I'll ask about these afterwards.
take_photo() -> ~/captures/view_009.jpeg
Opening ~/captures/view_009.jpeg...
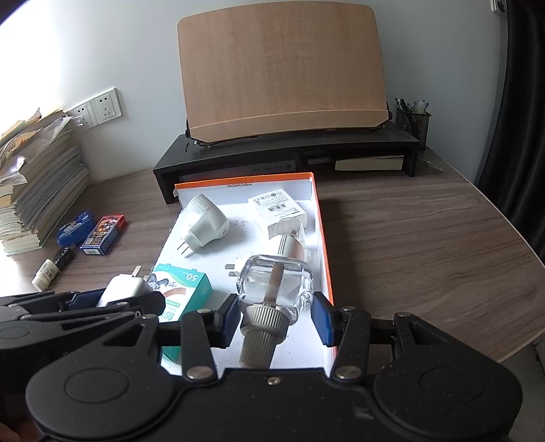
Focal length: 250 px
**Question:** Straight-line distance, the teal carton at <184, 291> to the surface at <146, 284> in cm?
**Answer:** 8.3

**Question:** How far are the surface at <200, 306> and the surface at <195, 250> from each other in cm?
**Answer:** 10.4

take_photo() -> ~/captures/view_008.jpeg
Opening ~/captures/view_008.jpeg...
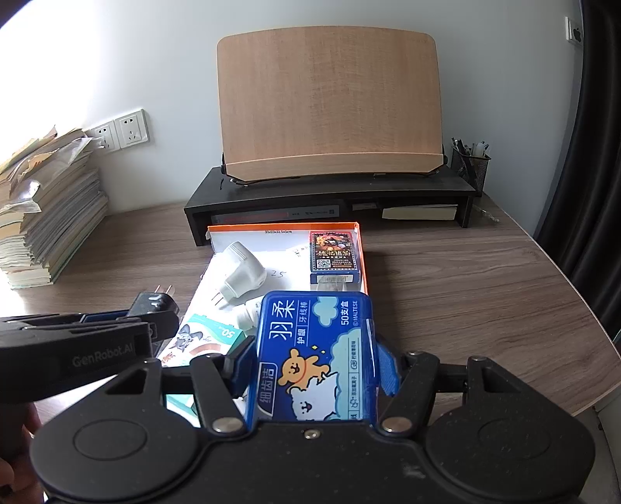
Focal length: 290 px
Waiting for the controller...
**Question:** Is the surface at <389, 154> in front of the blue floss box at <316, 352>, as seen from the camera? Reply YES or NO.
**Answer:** NO

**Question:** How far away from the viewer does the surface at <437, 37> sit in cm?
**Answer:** 42.6

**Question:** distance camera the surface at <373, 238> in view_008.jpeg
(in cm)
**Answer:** 46.6

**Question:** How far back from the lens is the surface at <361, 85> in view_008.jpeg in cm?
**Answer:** 41.4

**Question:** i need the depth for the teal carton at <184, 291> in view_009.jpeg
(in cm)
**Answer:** 25.3

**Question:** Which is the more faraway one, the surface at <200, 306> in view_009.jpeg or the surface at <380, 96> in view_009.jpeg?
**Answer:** surface at <380, 96> in view_009.jpeg

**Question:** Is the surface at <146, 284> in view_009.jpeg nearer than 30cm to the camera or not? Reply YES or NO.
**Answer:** YES

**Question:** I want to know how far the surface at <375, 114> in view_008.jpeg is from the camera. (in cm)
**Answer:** 43.6

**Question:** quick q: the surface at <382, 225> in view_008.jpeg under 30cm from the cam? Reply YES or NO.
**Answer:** NO

